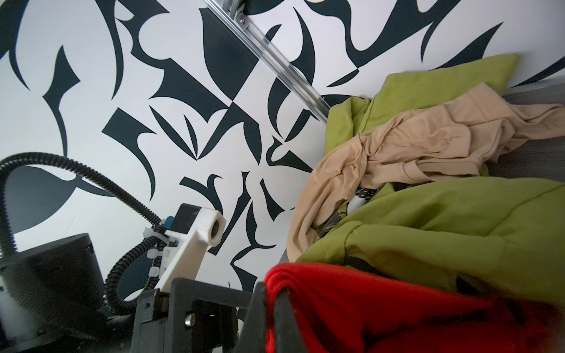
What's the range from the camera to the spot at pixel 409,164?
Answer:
0.252 m.
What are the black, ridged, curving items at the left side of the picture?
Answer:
They are corrugated cables or hoses.
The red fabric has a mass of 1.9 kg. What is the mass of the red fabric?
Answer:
The mass of the red fabric is 1.9 kg.
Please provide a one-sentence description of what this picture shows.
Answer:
The picture shows a robotic device with black corrugated cables beside several pieces of fabric, in front of a surface with a bold black-and-white abstract pattern.
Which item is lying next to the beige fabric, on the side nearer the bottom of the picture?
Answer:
A piece of green fabric is lying next to it.
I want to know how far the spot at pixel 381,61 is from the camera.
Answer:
0.374 m.
